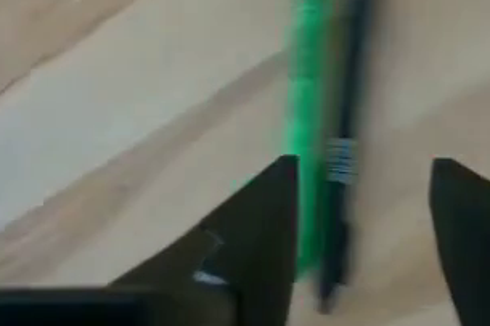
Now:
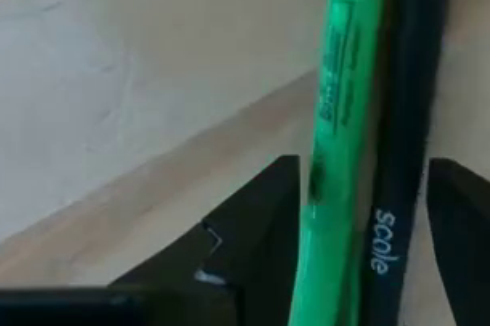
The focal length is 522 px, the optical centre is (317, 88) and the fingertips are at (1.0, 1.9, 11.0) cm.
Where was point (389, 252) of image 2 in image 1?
[344, 167]
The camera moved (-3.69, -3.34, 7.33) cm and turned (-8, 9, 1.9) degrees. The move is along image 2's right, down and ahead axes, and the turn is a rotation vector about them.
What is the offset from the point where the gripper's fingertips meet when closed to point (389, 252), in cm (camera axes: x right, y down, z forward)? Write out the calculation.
Match in image 1: (344, 167)
Lens distortion: small
Corrected for the turn = (344, 167) rotated by (8, -9, -1.9) degrees = (263, 94)
Shift in y = 94 - 252 = -158 px
Pixels from centre = 94 - 88 = 6 px
Depth = (focal length * move down - pixels from centre * move ahead) / shift = (522 * (-3.34) - 6 * 7.33) / (-158) = (-1743.48 - 43.98) / (-158) = -1787.46 / (-158) = 11.3 cm
Right of the camera = (x - centre x) * depth / focal length = (389 - 317) * 11.3 / 522 = 1.6 cm
Down from the camera = (y - centre y) * depth / focal length = (252 - 88) * 11.3 / 522 = 3.6 cm
Offset = (right, down, depth) - fingertips = (1.6, 3.6, 11.3) - (1.0, 1.9, 11.0) = (0.6, 1.7, 0.3) cm
Between the fingers? maybe
